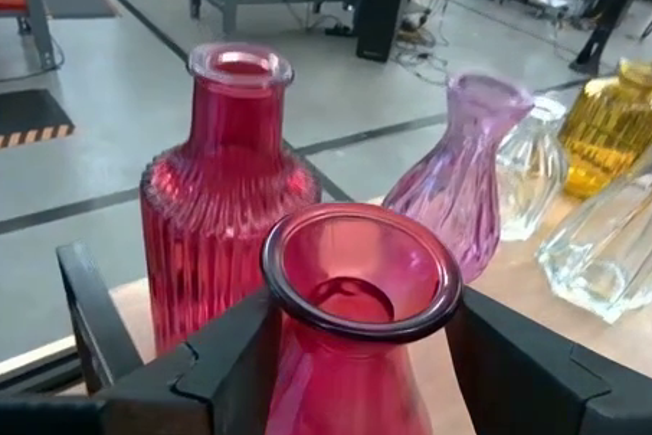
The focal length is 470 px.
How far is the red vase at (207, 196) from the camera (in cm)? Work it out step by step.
True span ≈ 5.5 cm
Endpoints: (142, 203), (317, 185)
Span in pixels = √((317 − 142)² + (203 − 185)²) = 176 px
Distance from the camera = focal length × true span / span in pixels = 470 × 5.5 / 176 = 14.7 cm
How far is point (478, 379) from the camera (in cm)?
8.8
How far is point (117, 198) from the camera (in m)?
1.758
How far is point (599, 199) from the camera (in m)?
0.247
